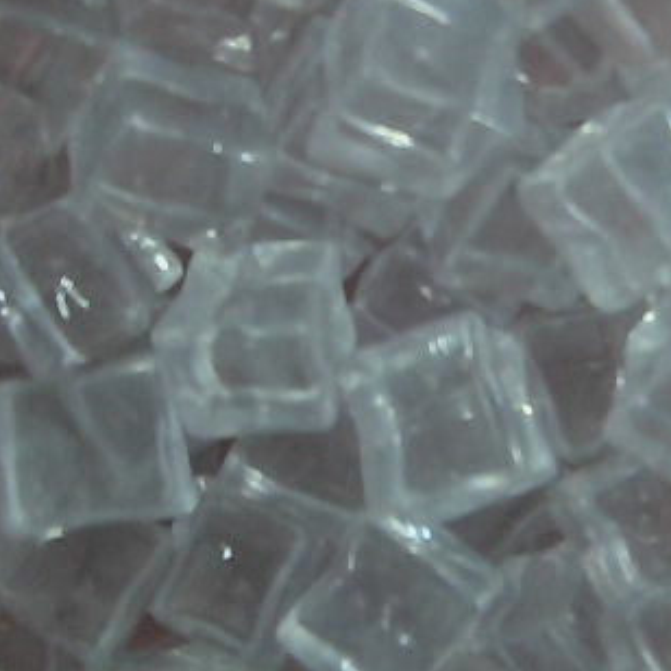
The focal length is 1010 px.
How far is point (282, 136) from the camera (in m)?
0.14
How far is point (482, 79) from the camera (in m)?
0.14
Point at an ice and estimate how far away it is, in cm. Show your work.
Location: (288, 332)
Edge pixels: (156, 346), (353, 331)
Span in the image = √((353 - 156)² + (346 - 331)²) = 198 px
Actual span ≈ 2.8 cm
Depth = focal length · actual span / span in the image = 1010 · 2.8 / 198 = 14.3 cm
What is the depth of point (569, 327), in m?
0.15
